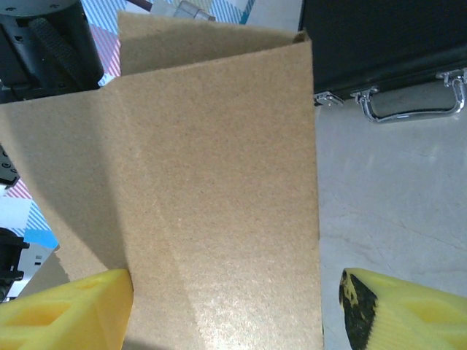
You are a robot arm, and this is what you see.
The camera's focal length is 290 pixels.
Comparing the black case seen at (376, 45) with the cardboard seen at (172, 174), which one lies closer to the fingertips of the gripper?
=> cardboard
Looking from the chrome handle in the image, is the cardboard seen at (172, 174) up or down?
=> down
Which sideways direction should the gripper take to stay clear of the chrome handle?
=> left
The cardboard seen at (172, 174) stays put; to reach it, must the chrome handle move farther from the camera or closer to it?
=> closer
